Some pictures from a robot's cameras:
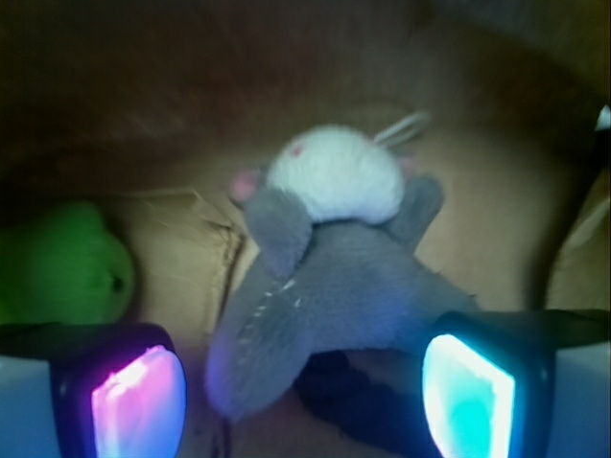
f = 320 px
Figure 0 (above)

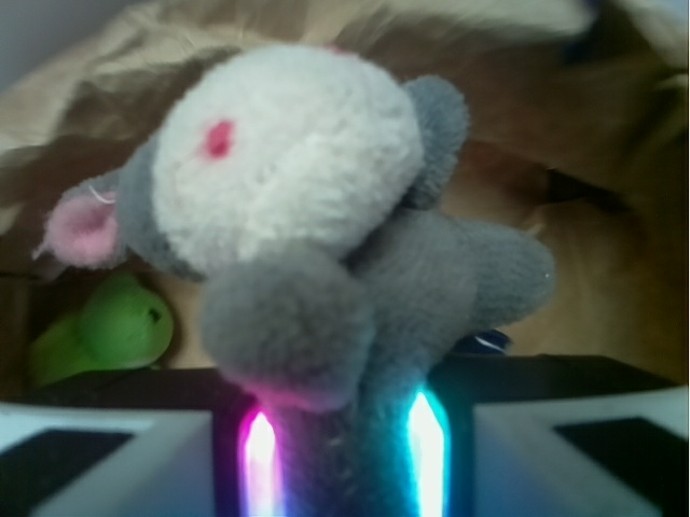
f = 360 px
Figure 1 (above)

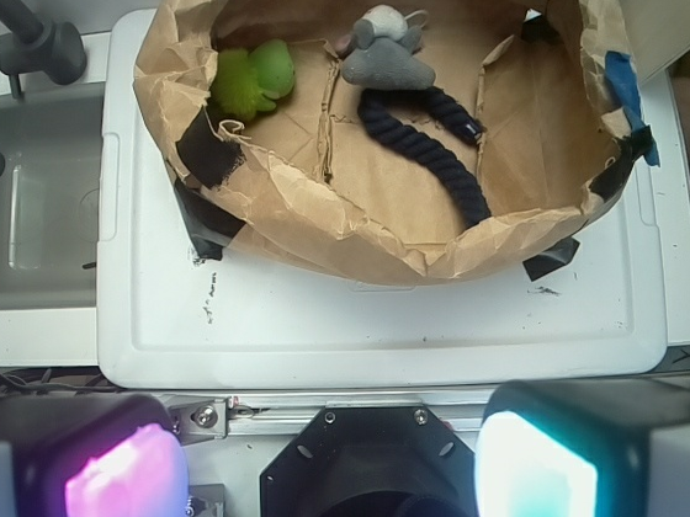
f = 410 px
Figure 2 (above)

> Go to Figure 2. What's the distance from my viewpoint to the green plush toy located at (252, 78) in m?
Looks like 0.275 meters.
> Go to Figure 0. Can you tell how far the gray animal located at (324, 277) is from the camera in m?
The gray animal located at (324, 277) sits about 0.066 meters away.
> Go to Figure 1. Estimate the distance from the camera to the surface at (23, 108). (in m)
Its depth is about 0.066 meters.
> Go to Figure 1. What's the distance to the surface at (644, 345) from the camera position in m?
Roughly 0.145 meters from the viewpoint.
